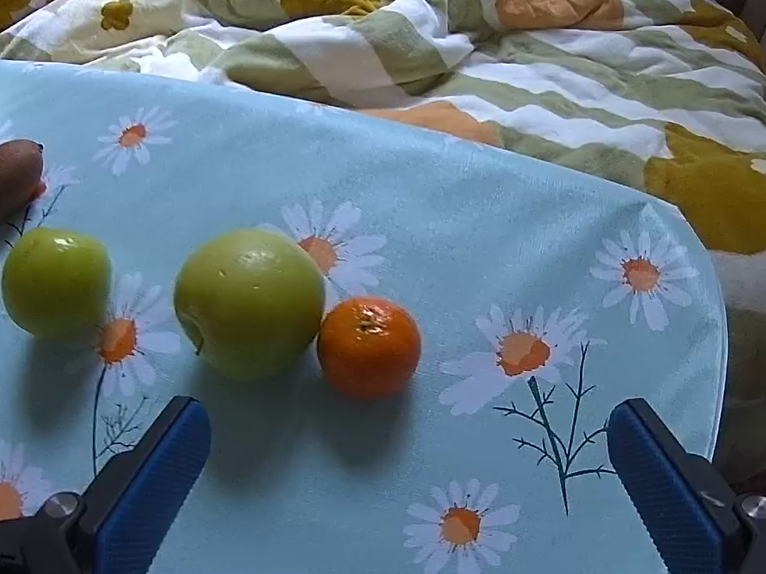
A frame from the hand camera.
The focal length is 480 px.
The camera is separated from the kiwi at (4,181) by 19.3 cm.
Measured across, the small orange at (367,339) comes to 3.5 cm.
